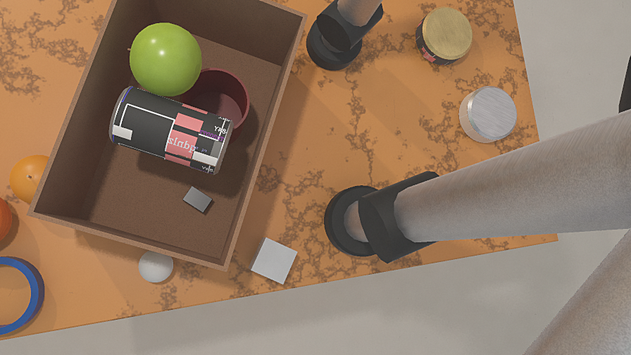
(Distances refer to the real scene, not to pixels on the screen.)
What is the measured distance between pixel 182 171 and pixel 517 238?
52.3 cm

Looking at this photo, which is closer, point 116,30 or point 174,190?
point 116,30

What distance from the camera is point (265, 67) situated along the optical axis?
0.712 metres

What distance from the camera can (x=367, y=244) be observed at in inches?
26.79

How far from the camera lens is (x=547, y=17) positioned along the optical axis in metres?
1.732

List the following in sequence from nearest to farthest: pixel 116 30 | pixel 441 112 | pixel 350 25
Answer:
pixel 116 30 → pixel 350 25 → pixel 441 112

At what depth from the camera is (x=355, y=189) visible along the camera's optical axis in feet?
2.251

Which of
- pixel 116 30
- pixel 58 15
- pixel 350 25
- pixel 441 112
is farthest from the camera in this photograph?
pixel 441 112

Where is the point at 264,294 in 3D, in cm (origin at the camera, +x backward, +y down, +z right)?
(-141.0, 33.8, -14.7)

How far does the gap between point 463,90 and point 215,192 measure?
0.422 m

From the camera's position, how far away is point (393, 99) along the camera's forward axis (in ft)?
2.469

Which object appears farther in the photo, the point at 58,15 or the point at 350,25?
the point at 58,15

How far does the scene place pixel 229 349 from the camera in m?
1.371

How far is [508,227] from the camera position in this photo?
0.320m

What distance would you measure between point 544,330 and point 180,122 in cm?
41.3

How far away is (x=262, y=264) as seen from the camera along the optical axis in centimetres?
63.5

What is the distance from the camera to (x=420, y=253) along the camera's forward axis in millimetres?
733

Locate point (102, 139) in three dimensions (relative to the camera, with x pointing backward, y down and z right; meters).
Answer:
(-0.628, -0.049, -0.274)

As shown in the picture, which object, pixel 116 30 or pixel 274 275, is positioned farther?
pixel 274 275

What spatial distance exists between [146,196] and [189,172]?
6.5 centimetres

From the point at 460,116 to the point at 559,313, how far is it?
23.20 inches

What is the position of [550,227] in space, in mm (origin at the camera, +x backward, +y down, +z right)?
(-287, 30, 138)

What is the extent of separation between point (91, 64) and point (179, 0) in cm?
15.8
